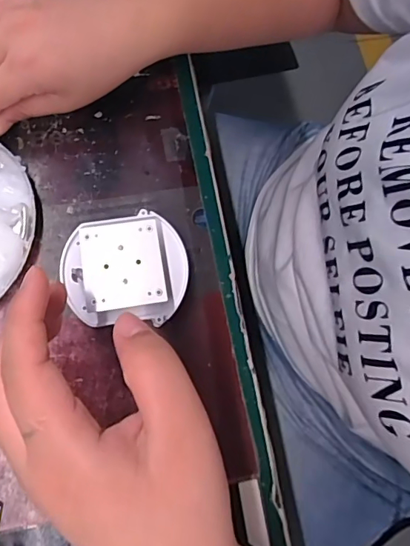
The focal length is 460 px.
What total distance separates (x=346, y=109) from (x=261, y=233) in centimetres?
17.1

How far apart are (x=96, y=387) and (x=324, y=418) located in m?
0.25

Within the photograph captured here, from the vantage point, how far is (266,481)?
0.29 meters

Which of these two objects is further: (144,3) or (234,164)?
(234,164)

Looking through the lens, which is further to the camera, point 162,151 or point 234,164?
point 234,164

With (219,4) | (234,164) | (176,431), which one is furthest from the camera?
(234,164)

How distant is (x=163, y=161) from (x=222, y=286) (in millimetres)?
89

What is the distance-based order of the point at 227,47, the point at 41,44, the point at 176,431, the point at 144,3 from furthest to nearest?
the point at 227,47, the point at 144,3, the point at 41,44, the point at 176,431

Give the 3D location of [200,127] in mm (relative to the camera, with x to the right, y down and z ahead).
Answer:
(-3, -103, 308)

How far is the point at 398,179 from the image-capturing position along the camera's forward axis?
0.26m

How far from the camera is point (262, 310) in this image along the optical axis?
46.6 centimetres

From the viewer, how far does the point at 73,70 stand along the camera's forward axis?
9.01 inches

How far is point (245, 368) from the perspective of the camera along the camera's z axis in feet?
0.96

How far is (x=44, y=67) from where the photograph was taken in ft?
0.72

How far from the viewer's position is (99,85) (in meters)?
0.25

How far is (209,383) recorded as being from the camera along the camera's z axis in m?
0.29

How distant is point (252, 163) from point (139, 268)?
296mm

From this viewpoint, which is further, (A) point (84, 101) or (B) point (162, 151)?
(B) point (162, 151)

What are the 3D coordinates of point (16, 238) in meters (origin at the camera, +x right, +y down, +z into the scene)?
(-0.114, -0.021, 0.267)

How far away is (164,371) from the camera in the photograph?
18.0cm

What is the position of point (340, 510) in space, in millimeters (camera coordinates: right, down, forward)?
(109, 191, 464)

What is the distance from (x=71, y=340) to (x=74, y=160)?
0.11m

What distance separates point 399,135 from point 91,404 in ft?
0.75
